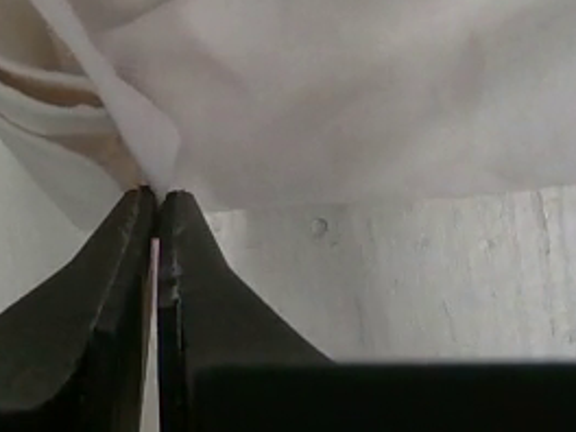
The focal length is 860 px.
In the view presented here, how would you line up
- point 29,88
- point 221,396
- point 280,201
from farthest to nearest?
point 280,201 > point 29,88 > point 221,396

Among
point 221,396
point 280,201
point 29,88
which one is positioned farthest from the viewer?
point 280,201

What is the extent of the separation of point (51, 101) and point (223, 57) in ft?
0.11

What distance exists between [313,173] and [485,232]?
37mm

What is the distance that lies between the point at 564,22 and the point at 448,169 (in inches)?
1.39

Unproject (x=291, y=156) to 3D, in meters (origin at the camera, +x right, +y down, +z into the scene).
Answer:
(0.000, -0.012, 0.174)

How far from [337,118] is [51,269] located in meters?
0.08

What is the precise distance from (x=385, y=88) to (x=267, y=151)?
26 millimetres

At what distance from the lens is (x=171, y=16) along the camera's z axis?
0.543ft

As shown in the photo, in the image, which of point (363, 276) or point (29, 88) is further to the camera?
point (363, 276)

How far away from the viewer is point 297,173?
176 millimetres

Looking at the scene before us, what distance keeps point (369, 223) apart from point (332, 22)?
0.04 metres

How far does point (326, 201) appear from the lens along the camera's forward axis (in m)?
0.18

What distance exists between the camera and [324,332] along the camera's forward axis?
7.58 inches

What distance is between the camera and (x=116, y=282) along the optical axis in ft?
0.33

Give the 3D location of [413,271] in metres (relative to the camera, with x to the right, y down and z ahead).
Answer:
(0.026, 0.011, 0.186)

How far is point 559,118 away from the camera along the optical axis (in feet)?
0.55

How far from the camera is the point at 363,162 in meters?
0.17

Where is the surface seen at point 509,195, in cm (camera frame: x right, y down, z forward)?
(4.4, -0.5, 17.8)

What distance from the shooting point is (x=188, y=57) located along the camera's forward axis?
166mm

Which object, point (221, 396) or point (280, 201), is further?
point (280, 201)

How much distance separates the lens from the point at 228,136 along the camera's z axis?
6.70 inches
